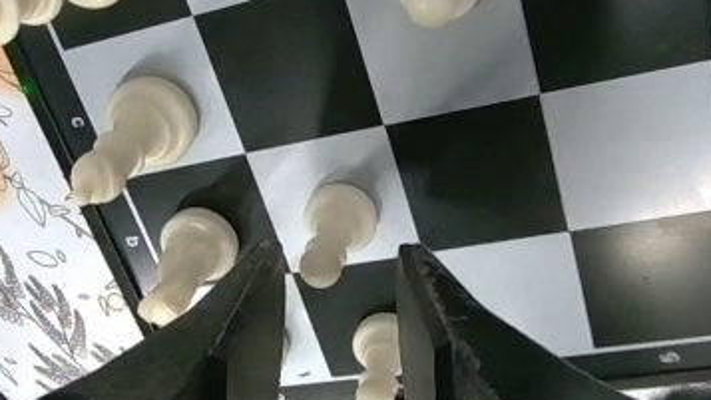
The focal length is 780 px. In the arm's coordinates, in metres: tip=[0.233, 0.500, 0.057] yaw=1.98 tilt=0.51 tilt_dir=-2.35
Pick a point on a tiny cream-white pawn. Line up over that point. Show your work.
Tiny cream-white pawn: at (343, 217)
Spot straight below the gripper: (352, 228)
Offset right in the image ~ -0.002 m
Offset up in the image ~ 0.001 m
Image right, in the arm's axes = (cos(yaw), sin(yaw)) = (cos(1.98), sin(1.98)) = (-0.398, 0.917)
Image up, in the arm's axes = (-sin(yaw), cos(yaw)) = (-0.917, -0.398)
Move = offset right * image right + offset up * image up = -0.002 * (-0.398, 0.917) + 0.001 * (-0.917, -0.398) = (0.000, -0.002) m
New position = tip + move = (0.233, 0.500) + (0.000, -0.002) = (0.233, 0.498) m
Length of the move = sqrt(0.000**2 + (-0.002)**2) = 0.002 m
Lined up already (within 0.02 m)? 0.002 < 0.02, so yes
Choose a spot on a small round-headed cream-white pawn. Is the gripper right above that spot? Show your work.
Small round-headed cream-white pawn: at (379, 357)
Spot straight below the gripper: (352, 228)
Offset right in the image ~ 0.006 m
Offset up in the image ~ -0.034 m
Image right, in the arm's axes = (cos(yaw), sin(yaw)) = (cos(1.98), sin(1.98)) = (-0.398, 0.917)
Image up, in the arm's axes = (-sin(yaw), cos(yaw)) = (-0.917, -0.398)
Move = offset right * image right + offset up * image up = 0.006 * (-0.398, 0.917) + (-0.034) * (-0.917, -0.398) = (0.029, 0.019) m
New position = tip + move = (0.233, 0.500) + (0.029, 0.019) = (0.262, 0.519) m
Length of the move = sqrt(0.029**2 + 0.019**2) = 0.035 m
Lined up (within 0.02 m)? 0.035 >= 0.02, so no
